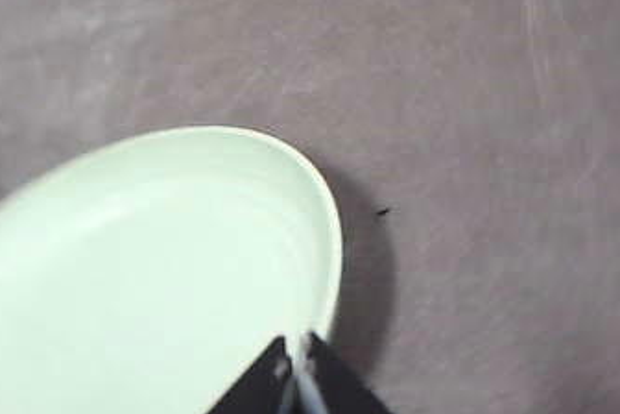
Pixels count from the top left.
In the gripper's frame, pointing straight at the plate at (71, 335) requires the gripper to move down.
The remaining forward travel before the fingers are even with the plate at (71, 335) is 157mm.
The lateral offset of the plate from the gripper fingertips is 84mm to the left.
